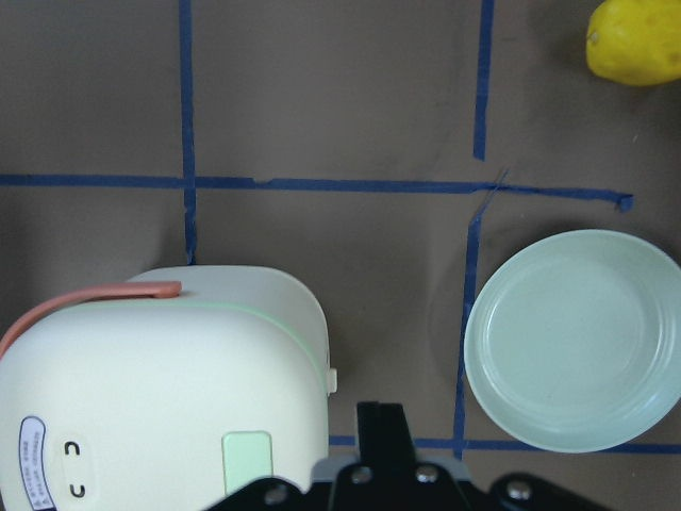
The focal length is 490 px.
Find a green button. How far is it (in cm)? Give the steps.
Location: (247, 449)
Edge pixels: (223, 463), (271, 460)
Apparent size = √((271 − 223)² + (463 − 460)²) = 48 px
Actual size ≈ 2.6 cm
Distance from the camera = focal length × actual size ÷ apparent size = 490 × 2.6 ÷ 48 = 26.5 cm
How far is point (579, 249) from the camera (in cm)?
41.1
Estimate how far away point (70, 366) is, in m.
0.260
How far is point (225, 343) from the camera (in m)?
0.262
